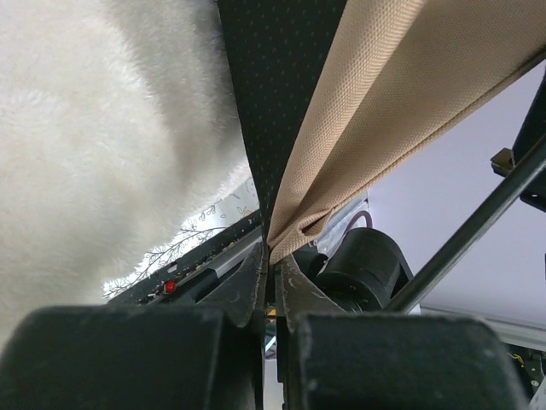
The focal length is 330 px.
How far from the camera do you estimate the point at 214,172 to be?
18.2cm

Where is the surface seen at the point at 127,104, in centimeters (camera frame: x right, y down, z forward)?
(-5.7, -4.0, 12.9)

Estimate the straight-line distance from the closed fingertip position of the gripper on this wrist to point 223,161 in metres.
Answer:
0.065

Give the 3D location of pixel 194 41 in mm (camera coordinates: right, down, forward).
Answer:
(-41, -84, 167)

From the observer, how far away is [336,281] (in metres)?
0.276

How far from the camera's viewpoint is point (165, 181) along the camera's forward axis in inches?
5.77

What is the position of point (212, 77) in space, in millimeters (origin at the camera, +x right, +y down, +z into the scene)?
(-33, -69, 174)

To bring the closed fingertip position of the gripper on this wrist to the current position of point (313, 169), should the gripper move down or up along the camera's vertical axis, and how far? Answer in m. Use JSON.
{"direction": "up", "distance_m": 0.032}

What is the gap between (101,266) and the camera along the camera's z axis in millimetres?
124

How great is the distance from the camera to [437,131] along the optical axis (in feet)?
0.353

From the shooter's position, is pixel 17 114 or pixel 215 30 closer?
pixel 17 114

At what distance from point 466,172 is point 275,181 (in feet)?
1.560

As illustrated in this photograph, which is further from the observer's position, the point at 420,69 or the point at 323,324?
the point at 420,69

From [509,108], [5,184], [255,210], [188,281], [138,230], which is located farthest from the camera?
[509,108]

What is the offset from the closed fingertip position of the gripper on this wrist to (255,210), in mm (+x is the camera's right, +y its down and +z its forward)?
(-19, -17, 225)

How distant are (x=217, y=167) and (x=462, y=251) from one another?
12.8 cm

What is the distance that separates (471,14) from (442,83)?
0.021 metres

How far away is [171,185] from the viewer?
0.150 meters

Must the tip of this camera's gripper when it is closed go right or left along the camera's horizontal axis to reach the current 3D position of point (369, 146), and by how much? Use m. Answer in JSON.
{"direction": "right", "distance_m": 0.035}

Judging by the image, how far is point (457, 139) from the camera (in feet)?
1.636

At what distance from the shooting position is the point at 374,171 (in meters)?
0.112

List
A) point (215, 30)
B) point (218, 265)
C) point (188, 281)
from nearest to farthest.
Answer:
point (215, 30) → point (188, 281) → point (218, 265)

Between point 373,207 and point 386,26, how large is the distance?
55.7cm

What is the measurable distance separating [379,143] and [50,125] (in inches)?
4.30

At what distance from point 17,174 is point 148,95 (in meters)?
0.060

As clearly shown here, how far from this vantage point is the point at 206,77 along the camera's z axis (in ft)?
0.559
